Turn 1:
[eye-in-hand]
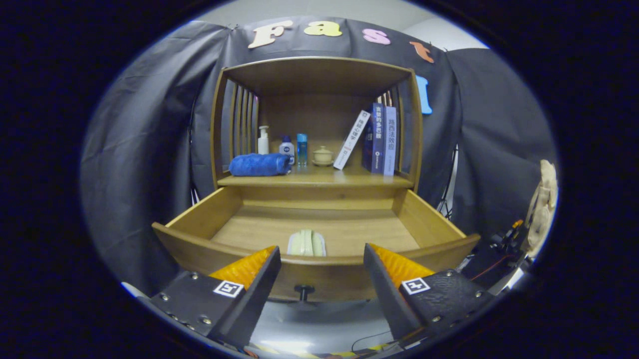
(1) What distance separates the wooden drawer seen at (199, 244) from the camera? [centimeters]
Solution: Approximately 15.0 centimeters.
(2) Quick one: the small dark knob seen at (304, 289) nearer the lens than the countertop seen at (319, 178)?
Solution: Yes.
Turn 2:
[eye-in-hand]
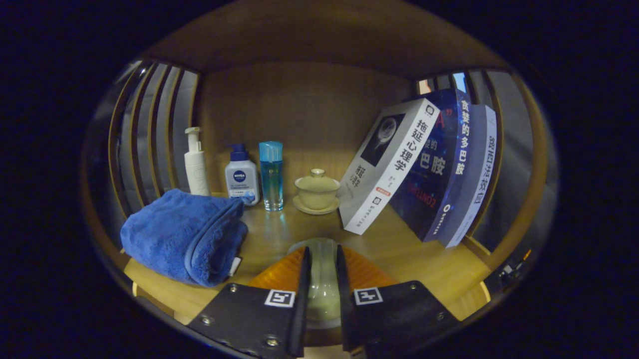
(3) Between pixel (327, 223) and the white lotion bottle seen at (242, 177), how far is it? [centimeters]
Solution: Approximately 18.1 centimeters.
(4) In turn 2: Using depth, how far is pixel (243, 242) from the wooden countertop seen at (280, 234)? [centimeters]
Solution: Approximately 5.8 centimeters.
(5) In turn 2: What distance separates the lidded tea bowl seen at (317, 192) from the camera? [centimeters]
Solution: Approximately 25.9 centimeters.
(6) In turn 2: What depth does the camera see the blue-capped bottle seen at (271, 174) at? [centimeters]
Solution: Approximately 26.9 centimeters.
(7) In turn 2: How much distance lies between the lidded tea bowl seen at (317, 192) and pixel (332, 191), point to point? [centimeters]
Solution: Approximately 2.6 centimeters.
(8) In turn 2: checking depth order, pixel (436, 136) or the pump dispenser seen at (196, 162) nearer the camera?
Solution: Pixel (436, 136).
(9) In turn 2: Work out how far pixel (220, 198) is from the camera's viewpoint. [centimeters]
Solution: Approximately 21.4 centimeters.
